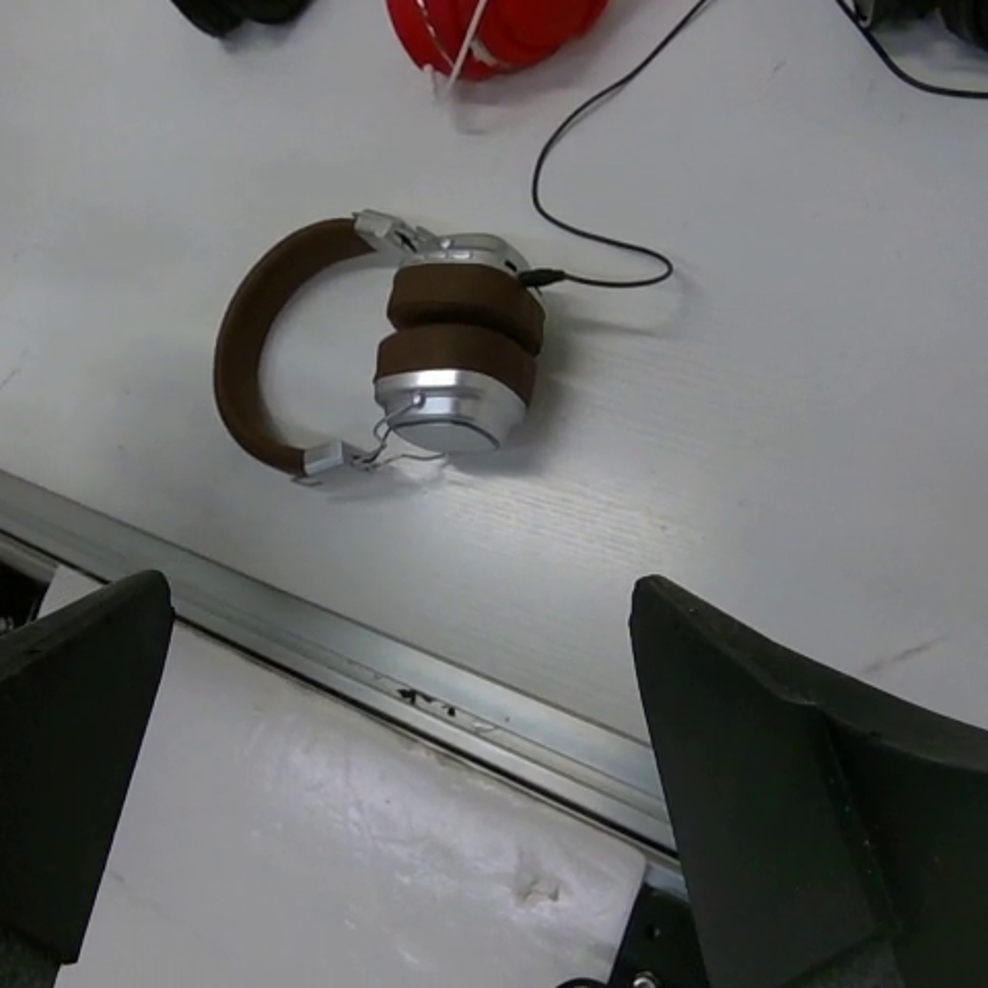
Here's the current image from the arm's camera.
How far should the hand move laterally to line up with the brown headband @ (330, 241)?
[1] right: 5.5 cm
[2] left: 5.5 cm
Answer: 2
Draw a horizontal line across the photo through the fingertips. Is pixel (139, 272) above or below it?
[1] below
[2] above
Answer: 2
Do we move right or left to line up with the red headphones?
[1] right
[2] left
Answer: 1
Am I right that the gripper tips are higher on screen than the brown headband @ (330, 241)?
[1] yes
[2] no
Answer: 2
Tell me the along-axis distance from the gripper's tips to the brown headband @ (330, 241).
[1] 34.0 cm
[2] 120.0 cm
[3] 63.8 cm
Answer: 1
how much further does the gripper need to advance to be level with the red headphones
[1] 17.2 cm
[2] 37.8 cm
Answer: 2
